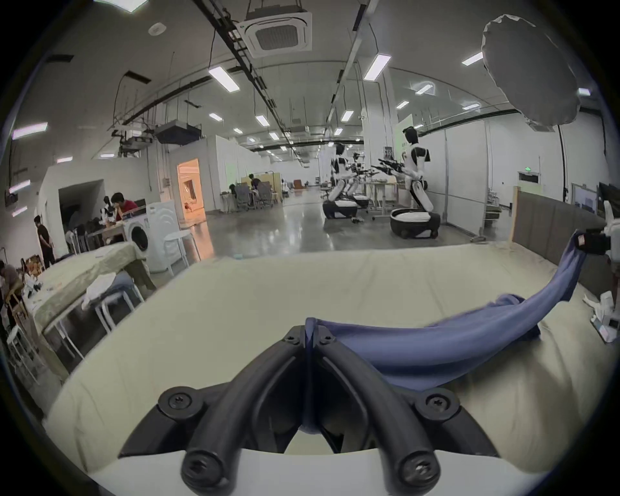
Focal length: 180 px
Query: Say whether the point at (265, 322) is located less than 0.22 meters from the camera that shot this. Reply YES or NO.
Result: NO
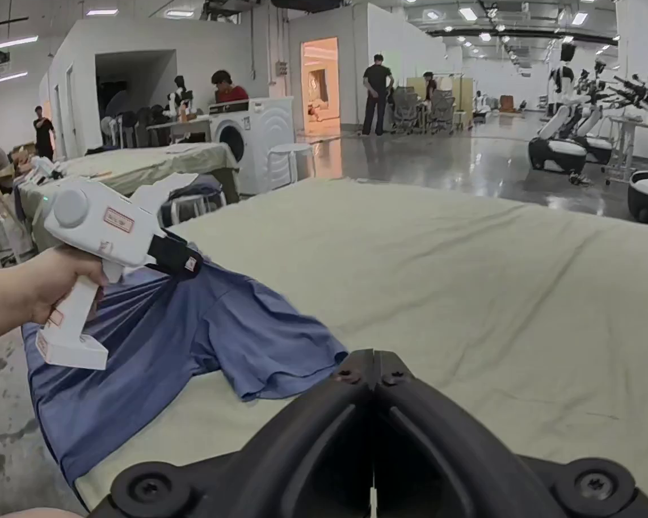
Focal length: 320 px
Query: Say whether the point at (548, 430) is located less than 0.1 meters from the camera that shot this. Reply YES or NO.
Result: NO
